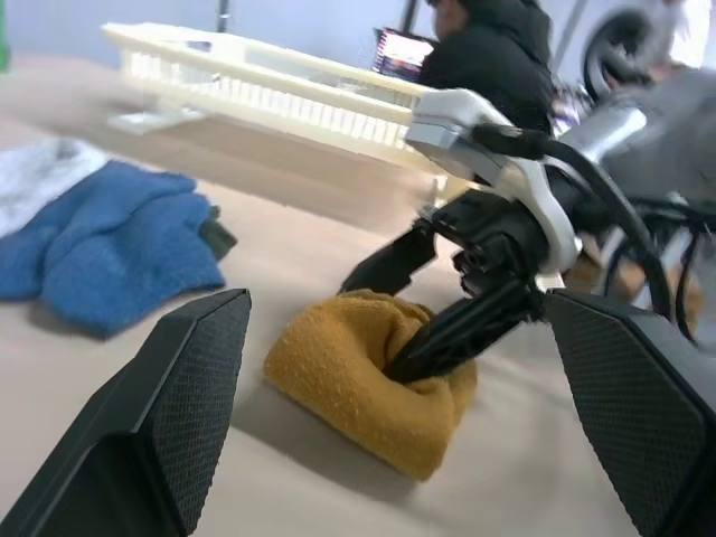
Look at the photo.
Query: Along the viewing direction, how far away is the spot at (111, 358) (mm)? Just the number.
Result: 187
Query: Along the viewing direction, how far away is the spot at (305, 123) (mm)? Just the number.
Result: 375
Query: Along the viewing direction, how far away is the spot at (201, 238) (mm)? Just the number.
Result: 268
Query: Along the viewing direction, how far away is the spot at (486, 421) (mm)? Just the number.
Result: 202
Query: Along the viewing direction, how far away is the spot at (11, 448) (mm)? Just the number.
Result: 145
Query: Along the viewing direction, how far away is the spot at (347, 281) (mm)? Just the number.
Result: 254
